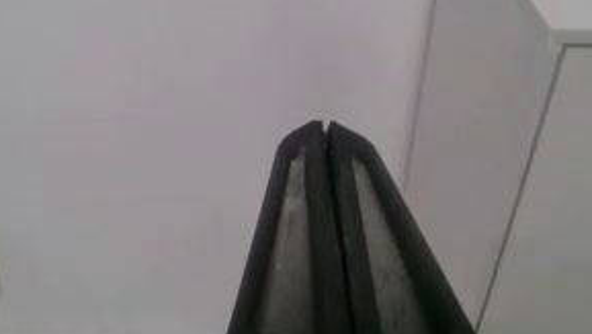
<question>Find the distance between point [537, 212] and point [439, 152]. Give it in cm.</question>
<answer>~21.5 cm.</answer>
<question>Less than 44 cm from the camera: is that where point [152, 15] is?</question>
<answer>Nope.</answer>
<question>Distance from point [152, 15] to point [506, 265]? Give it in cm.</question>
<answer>~44.6 cm.</answer>
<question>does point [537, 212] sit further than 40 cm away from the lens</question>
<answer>Yep.</answer>
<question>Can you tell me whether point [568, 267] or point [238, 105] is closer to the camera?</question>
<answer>Point [568, 267].</answer>
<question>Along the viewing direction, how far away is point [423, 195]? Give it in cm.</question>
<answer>~77.9 cm.</answer>
